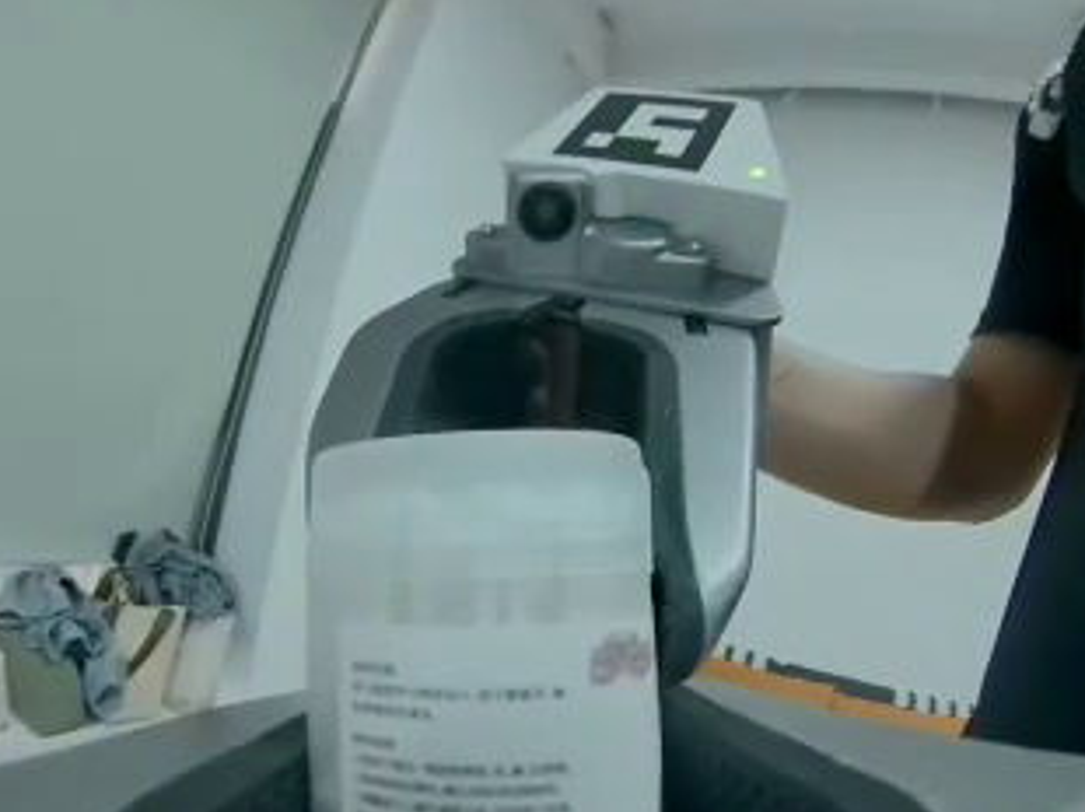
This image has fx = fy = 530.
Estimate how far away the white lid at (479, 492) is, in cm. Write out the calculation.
True size ≈ 2.1 cm
Edges: (479, 432), (479, 575)
Size in pixels = 575 - 432 = 143 px
Distance from the camera = focal length · true size / size in pixels = 530 · 2.1 / 143 = 7.8 cm
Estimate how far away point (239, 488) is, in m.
1.246
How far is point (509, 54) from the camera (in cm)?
164.3
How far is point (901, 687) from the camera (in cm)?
134.7
